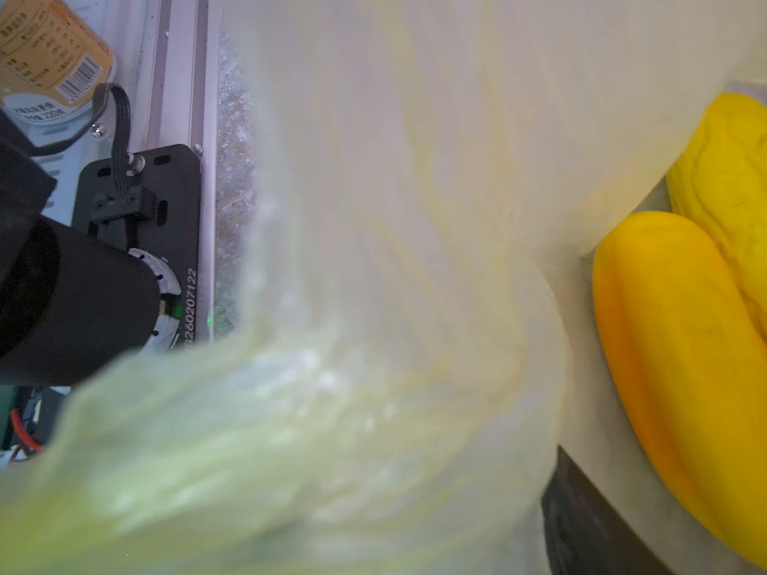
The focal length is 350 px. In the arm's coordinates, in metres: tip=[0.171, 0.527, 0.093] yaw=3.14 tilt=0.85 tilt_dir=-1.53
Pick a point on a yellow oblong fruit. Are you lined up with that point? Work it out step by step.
Yellow oblong fruit: at (710, 400)
Where the gripper would land if it went straight down: (427, 439)
Offset right in the image ≈ 0.098 m
Offset up in the image ≈ 0.014 m
Image right, in the arm's axes = (cos(yaw), sin(yaw)) = (cos(3.14), sin(3.14)) = (-1.000, 0.002)
Image up, in the arm's axes = (-sin(yaw), cos(yaw)) = (-0.002, -1.000)
Move = offset right × image right + offset up × image up = 0.098 × (-1.000, 0.002) + 0.014 × (-0.002, -1.000) = (-0.098, -0.014) m
Goal = tip + move = (0.171, 0.527) + (-0.098, -0.014) = (0.073, 0.513) m
Length of the move = √((-0.098)² + (-0.014)²) = 0.099 m
Lined up (within 0.02 m)? 0.099 ≥ 0.02, so no
